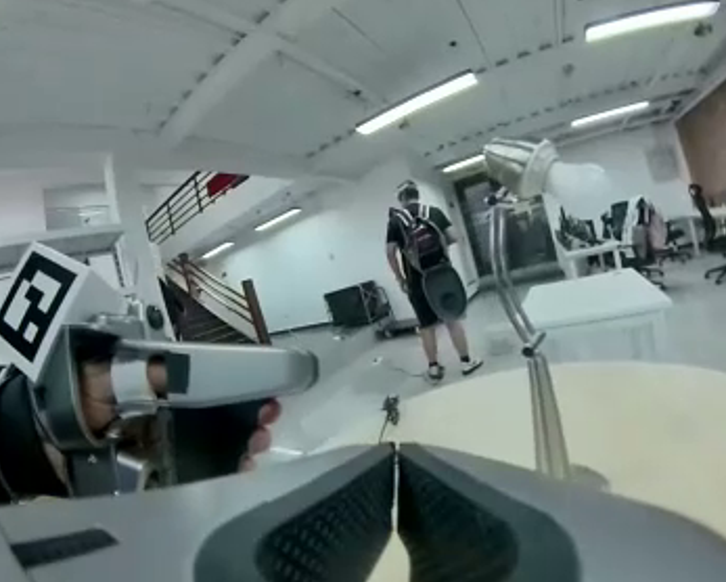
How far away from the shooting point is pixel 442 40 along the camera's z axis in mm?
2301

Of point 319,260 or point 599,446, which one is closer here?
point 599,446

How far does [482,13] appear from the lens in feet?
6.380

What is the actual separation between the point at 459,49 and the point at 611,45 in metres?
1.881

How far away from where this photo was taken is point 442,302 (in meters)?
2.652

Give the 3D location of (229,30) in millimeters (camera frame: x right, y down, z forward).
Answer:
(-947, -1738, 1719)

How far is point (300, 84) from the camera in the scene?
2626 mm

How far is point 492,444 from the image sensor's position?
0.528 metres

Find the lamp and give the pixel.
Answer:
(532, 359)

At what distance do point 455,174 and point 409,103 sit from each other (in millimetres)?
2507

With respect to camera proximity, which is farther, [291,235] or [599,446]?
[291,235]

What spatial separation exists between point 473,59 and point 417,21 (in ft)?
3.218

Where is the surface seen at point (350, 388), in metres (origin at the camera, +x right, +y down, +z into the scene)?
(-0.146, 1.053, 3.347)

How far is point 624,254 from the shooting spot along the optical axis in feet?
10.399

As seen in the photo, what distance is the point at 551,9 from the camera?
6.107ft

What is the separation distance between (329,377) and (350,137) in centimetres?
309.3

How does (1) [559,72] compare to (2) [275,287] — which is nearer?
(1) [559,72]

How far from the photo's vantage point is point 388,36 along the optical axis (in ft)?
7.096
